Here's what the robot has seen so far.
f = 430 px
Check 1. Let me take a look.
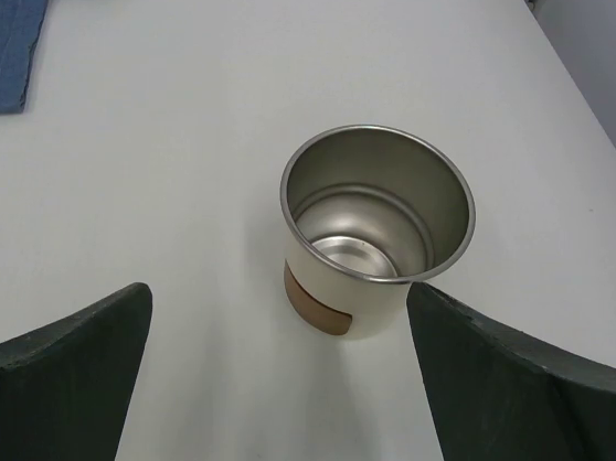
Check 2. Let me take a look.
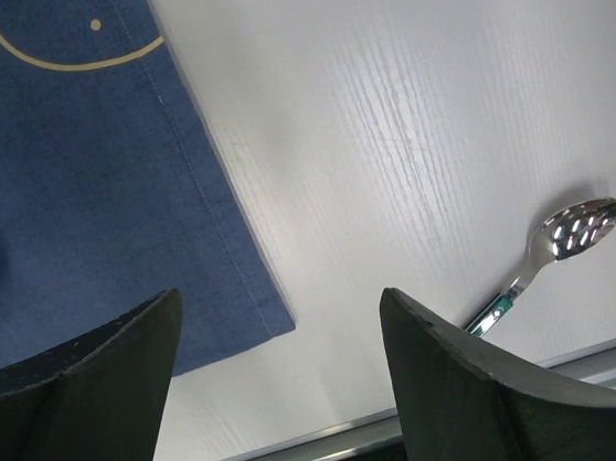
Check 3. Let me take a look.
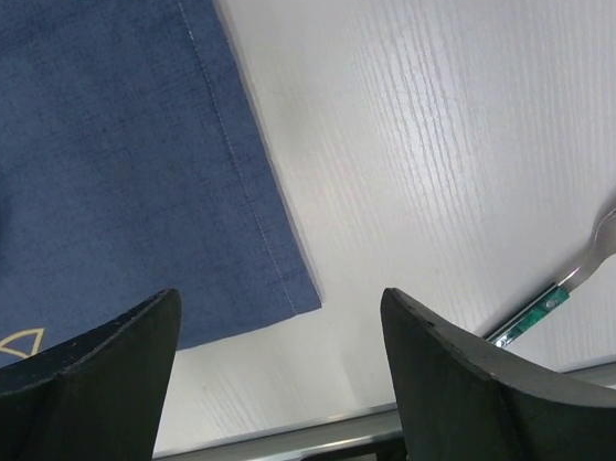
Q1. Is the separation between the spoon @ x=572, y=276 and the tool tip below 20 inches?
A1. yes

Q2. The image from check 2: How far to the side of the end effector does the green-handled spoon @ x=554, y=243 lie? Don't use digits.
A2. right eight inches

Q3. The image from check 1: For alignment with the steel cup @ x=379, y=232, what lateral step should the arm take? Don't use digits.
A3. right two inches

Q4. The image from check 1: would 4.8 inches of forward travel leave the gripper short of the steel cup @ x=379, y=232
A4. no

